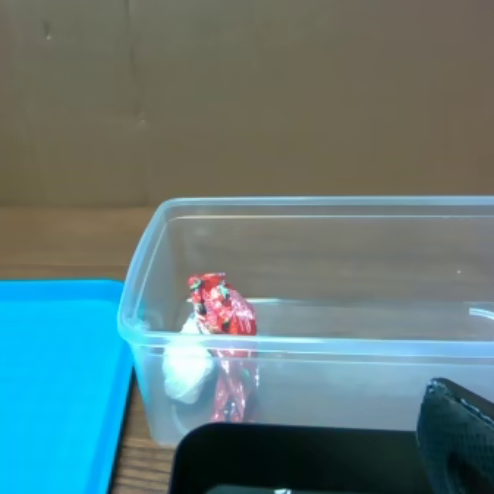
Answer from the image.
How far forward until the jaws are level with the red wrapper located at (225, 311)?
23 centimeters
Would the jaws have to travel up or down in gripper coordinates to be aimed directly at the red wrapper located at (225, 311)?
down
